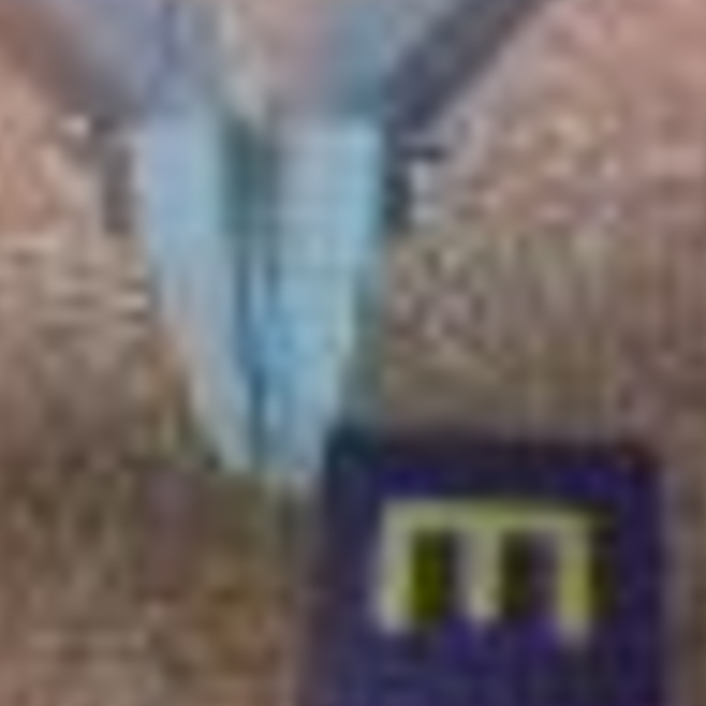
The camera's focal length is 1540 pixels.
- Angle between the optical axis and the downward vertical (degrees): 31
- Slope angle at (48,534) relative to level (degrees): 0
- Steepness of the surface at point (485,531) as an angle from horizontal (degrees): 2
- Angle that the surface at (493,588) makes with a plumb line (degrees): 88
